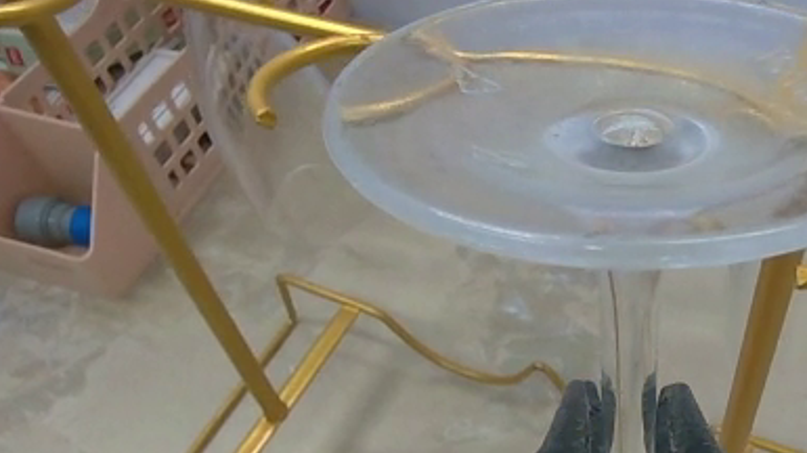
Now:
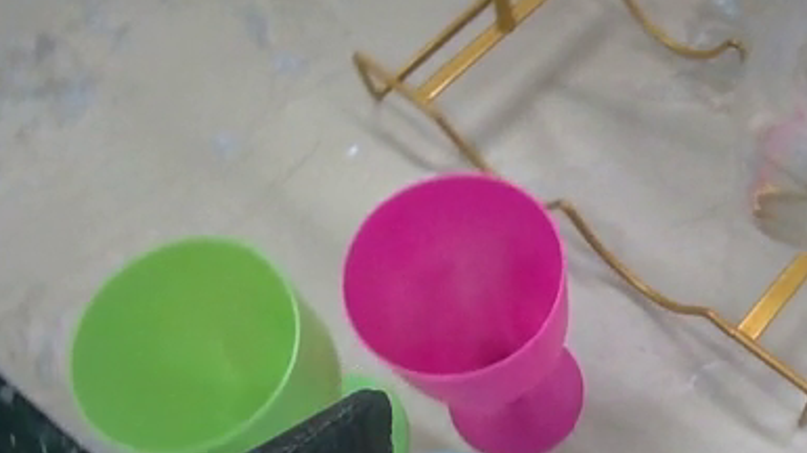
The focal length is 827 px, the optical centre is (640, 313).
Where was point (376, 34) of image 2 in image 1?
[123, 449]
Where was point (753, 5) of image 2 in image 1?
[548, 304]
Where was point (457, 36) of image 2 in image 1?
[225, 426]
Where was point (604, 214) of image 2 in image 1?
out of view
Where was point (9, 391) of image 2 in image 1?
out of view
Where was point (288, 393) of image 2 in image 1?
out of view
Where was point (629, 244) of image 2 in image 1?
out of view
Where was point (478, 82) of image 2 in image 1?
out of view
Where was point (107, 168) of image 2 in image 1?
out of view
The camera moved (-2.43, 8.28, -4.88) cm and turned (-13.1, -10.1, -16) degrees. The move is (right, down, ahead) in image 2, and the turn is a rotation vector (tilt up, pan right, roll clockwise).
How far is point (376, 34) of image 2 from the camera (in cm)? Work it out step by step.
Match in image 1: (123, 449)
Lens distortion: too large to triangulate
Depth by eye ~ 55.0 cm
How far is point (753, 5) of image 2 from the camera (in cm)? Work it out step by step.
Match in image 1: (548, 304)
Lens distortion: small
With the camera's turn undone = (548, 304) rotated by (13.1, 10.1, 16) degrees = (726, 108)
Parallax in y = 108 - 5 = 103 px
Pixels from centre = 108 - 313 = -205 px
Depth = (focal length * move down - pixels from centre * move ahead) / parallax = (827 * 8.28 - (-205) * (-4.88)) / 103 = (6847.56 - 1000.4) / 103 = 5847.16 / 103 = 56.8 cm
